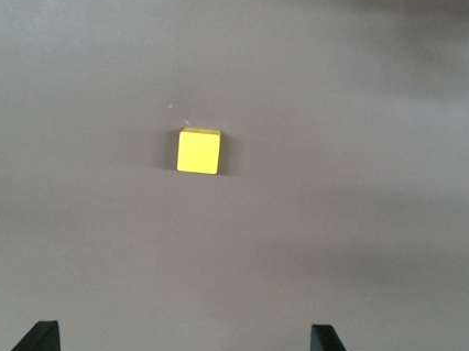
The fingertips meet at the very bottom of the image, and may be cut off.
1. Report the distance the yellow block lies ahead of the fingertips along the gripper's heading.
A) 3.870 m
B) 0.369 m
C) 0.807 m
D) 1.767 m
B
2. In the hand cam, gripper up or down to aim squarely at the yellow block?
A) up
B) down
A
